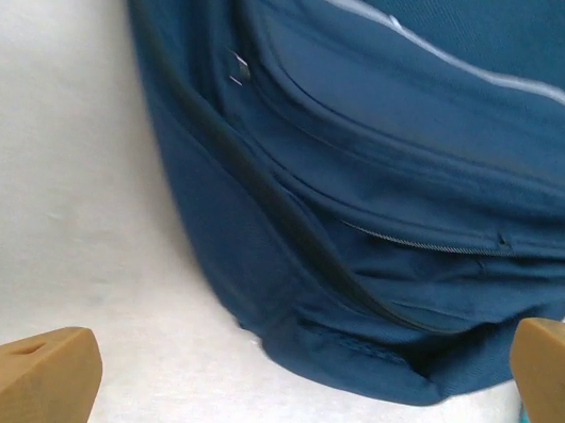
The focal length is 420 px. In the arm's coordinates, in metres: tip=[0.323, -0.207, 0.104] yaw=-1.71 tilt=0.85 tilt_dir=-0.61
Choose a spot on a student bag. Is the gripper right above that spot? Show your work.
Student bag: pixel (408, 150)
Where the gripper would land: (201, 325)
Gap right in the picture: about 0.062 m
Gap up in the picture: about 0.066 m
Picture right, in the arm's axes = (cos(yaw), sin(yaw)) = (cos(-1.71), sin(-1.71)) = (-0.139, -0.990)
Picture up, in the arm's axes = (-sin(yaw), cos(yaw)) = (0.990, -0.139)
Move = gap right * picture right + gap up * picture up = 0.062 * (-0.139, -0.990) + 0.066 * (0.990, -0.139) = (0.057, -0.071) m
Target = tip + move = (0.323, -0.207) + (0.057, -0.071) = (0.380, -0.278) m
Distance to move = sqrt(0.057^2 + (-0.071)^2) = 0.091 m
Lined up (within 0.02 m)? 0.091 >= 0.02, so no
